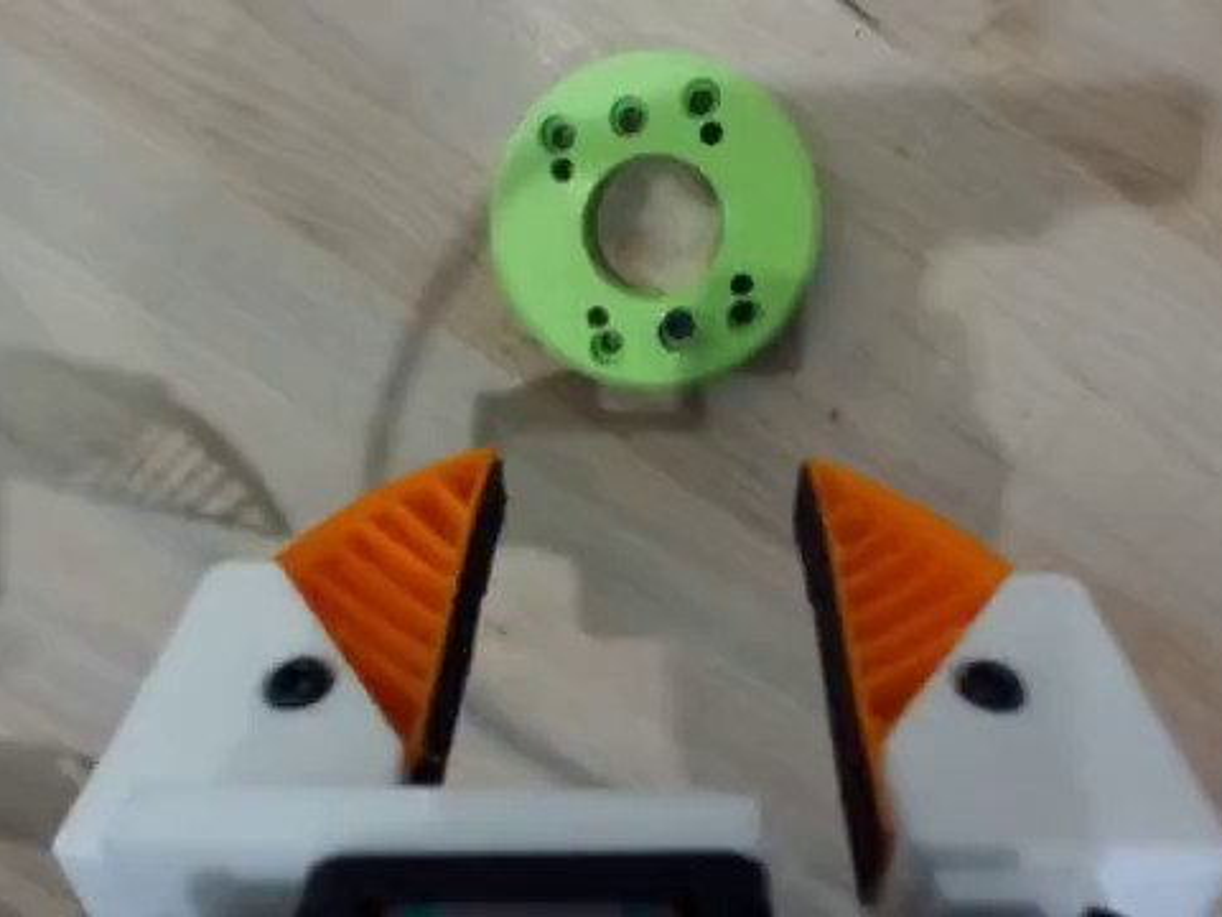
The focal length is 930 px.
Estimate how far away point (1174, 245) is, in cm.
25.8
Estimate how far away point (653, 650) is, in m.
0.30
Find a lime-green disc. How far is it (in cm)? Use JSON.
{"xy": [668, 105], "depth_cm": 23.9}
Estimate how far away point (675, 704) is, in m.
0.30
